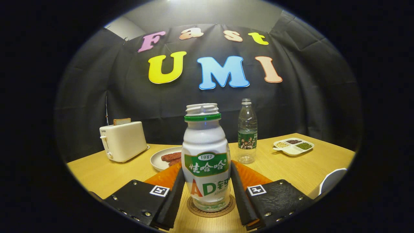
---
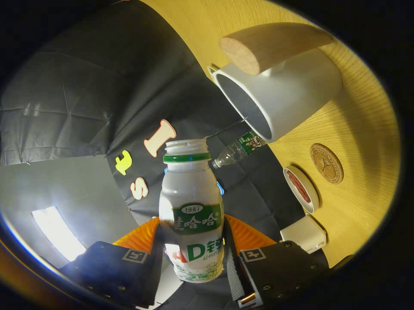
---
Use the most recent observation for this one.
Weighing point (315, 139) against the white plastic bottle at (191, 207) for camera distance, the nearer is the white plastic bottle at (191, 207).
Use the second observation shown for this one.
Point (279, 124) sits 7.9 cm from the camera.
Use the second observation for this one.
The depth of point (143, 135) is 103.7 cm.
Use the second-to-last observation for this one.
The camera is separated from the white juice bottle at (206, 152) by 9.4 cm.
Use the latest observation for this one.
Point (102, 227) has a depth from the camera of 92.2 cm.
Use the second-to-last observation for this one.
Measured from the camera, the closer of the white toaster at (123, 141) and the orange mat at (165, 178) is the orange mat.
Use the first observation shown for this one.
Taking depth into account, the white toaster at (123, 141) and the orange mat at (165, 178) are 33.4 cm apart.
